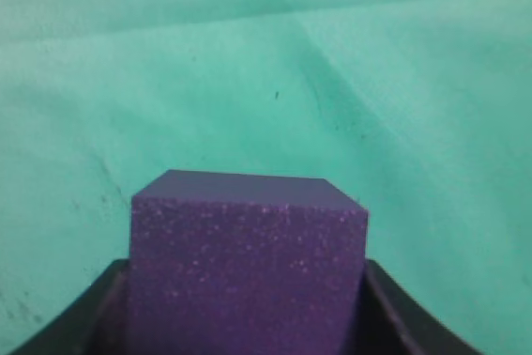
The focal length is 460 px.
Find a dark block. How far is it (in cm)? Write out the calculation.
Pixel: (248, 262)
Opposite edges: (130, 287), (357, 296)
Apparent size = √((357 − 130)² + (296 − 287)²) = 227 px
True size ≈ 5.1 cm
Depth = focal length × true size ÷ apparent size = 460 × 5.1 ÷ 227 = 10.3 cm
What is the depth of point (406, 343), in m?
0.081
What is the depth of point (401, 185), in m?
0.175
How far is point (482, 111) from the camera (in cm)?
17.2
